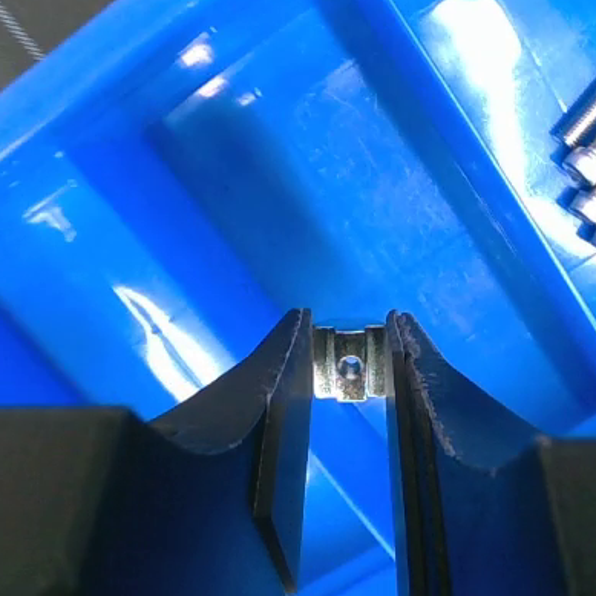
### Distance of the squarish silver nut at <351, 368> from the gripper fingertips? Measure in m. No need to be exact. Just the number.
0.01

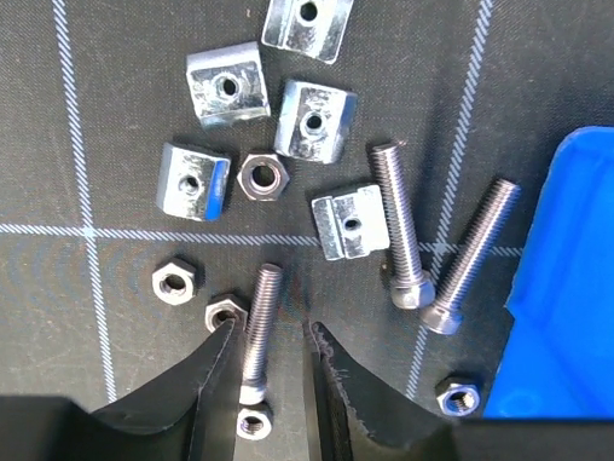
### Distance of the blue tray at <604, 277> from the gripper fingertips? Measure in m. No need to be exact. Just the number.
0.09

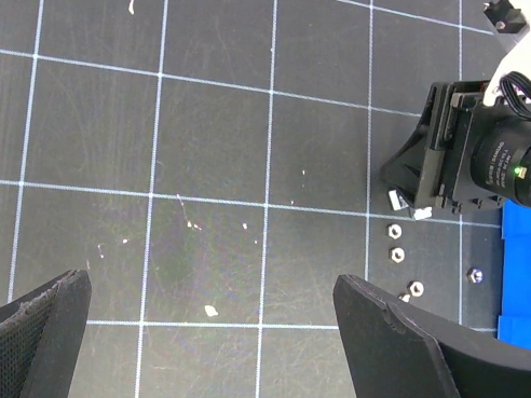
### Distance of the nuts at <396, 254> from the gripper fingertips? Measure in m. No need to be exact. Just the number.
0.31

